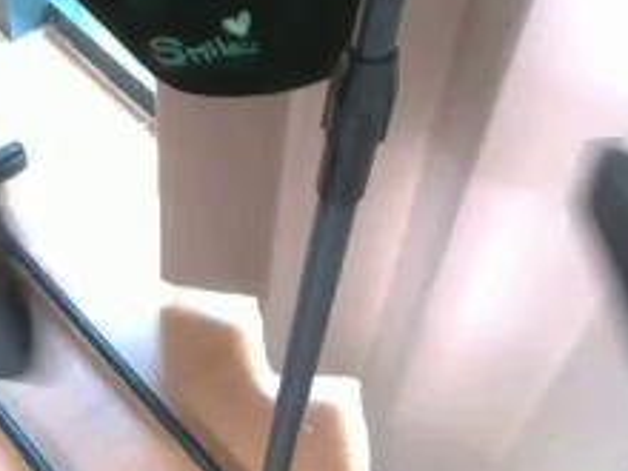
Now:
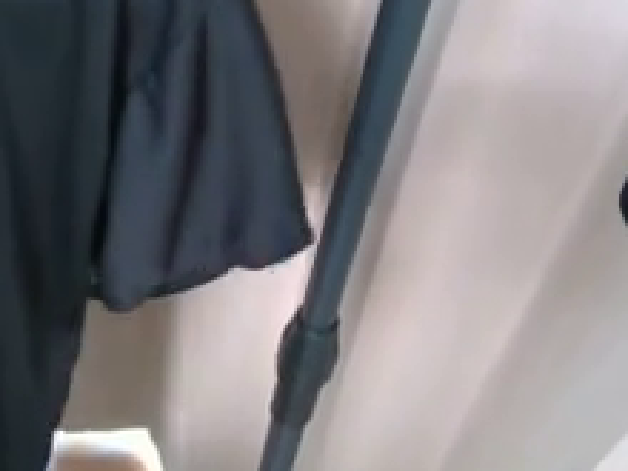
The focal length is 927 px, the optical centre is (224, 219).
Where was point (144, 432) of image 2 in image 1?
[251, 301]
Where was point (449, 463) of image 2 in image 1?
[562, 366]
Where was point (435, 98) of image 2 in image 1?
out of view
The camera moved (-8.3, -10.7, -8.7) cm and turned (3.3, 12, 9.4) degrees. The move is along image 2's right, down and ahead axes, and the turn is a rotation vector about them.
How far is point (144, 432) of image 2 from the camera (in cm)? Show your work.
Match in image 1: (251, 301)
Lens distortion: small
With the camera's turn undone = (251, 301) rotated by (-3.3, -12, -9.4) degrees = (73, 367)
Shift in x = 73 - 144 = -71 px
Pixels from centre = 73 - 224 = -151 px
Depth = (focal length · move right - pixels from centre · move ahead) / shift = (927 · (-8.3) - (-151) · (-8.7)) / (-71) = (-7694.1 - 1313.7) / (-71) = -9007.8 / (-71) = 126.9 cm
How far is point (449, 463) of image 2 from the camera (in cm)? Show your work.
Match in image 1: (562, 366)
Lens distortion: small
With the camera's turn undone = (562, 366) rotated by (-3.3, -12, -9.4) degrees = (380, 372)
Shift in y = 372 - 463 = -91 px
Pixels from centre = 372 - 219 = 153 px
Depth = (focal length · move down - pixels from centre · move ahead) / shift = (927 · (-10.7) - 153 · (-8.7)) / (-91) = (-9918.9 - (-1331.1)) / (-91) = -8587.8 / (-91) = 94.4 cm
